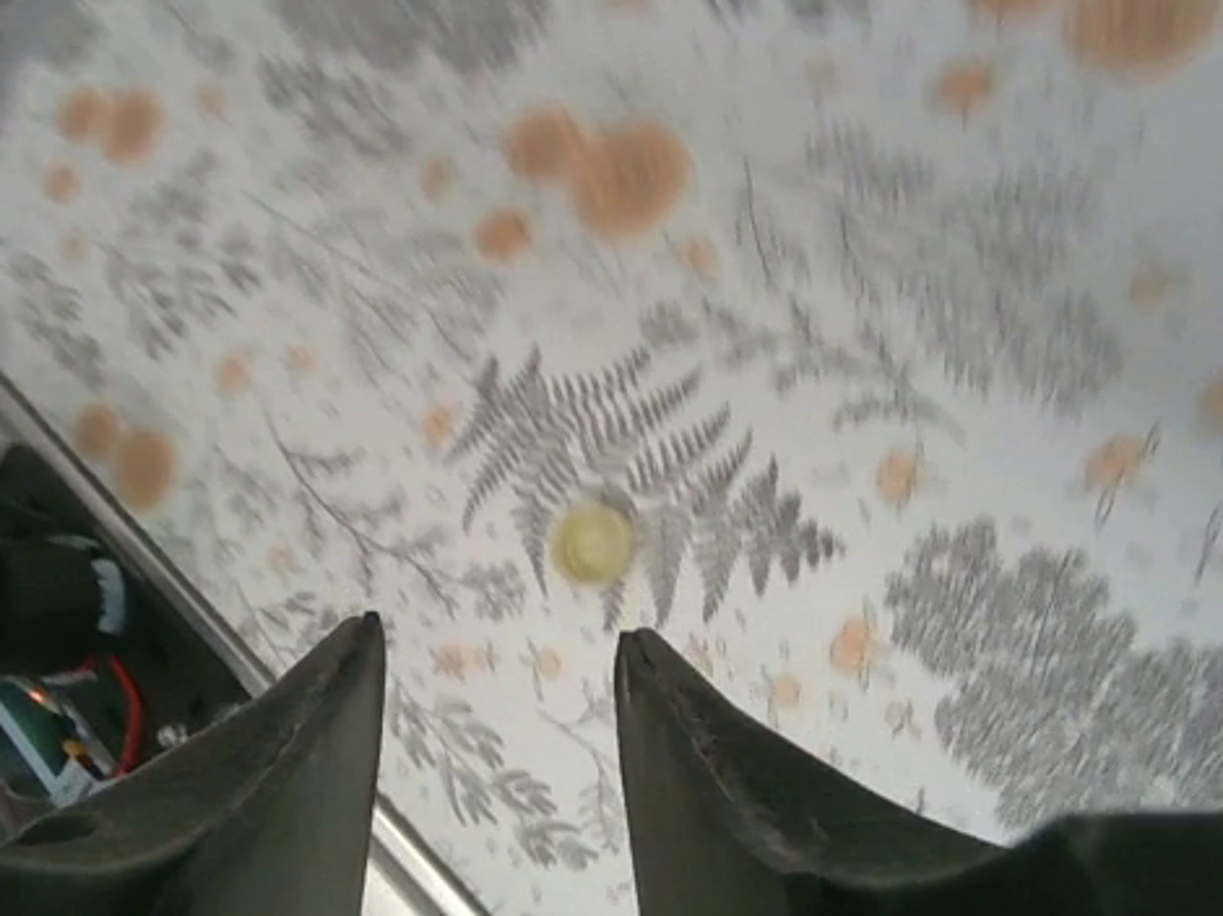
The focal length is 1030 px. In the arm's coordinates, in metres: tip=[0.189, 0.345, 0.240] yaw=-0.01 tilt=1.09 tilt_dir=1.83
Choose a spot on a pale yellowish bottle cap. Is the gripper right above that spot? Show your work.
Pale yellowish bottle cap: pixel (594, 542)
Where the gripper would land: (814, 661)
Gap right in the image: about -0.078 m
Gap up in the image: about 0.045 m
Image right, in the arm's axes = (cos(yaw), sin(yaw)) = (cos(-0.01), sin(-0.01)) = (1.000, -0.010)
Image up, in the arm's axes = (-sin(yaw), cos(yaw)) = (0.010, 1.000)
Move = gap right * image right + gap up * image up = -0.078 * (1.000, -0.010) + 0.045 * (0.010, 1.000) = (-0.078, 0.046) m
Goal = tip + move = (0.189, 0.345) + (-0.078, 0.046) = (0.111, 0.391) m
Length of the move = sqrt((-0.078)^2 + 0.046^2) = 0.091 m
Lined up (within 0.02 m)? 0.091 >= 0.02, so no
